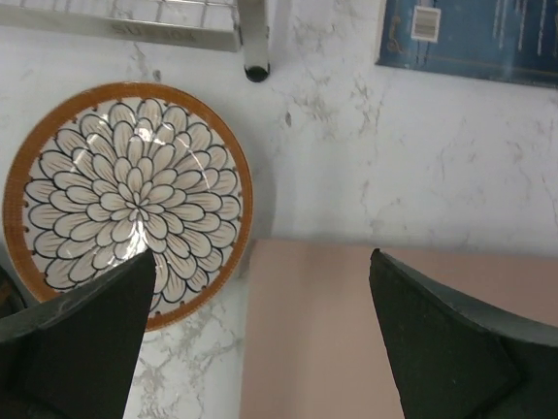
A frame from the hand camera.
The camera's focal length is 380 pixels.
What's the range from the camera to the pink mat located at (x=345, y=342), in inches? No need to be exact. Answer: 12 in
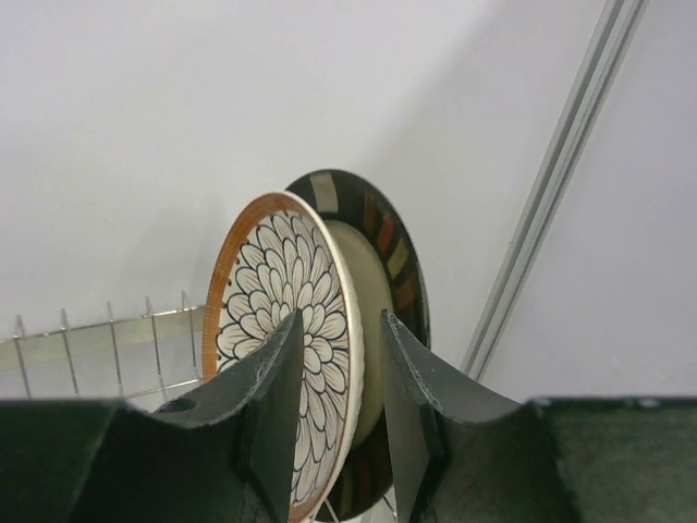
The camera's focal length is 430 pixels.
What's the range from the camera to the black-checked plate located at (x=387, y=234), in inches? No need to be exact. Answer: 9 in
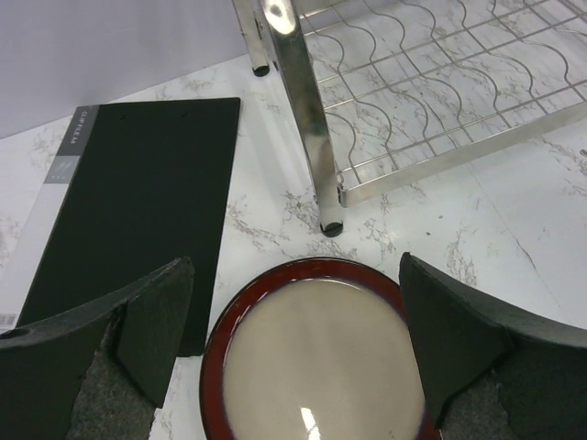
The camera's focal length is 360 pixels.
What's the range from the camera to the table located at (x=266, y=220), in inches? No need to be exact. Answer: 15 in
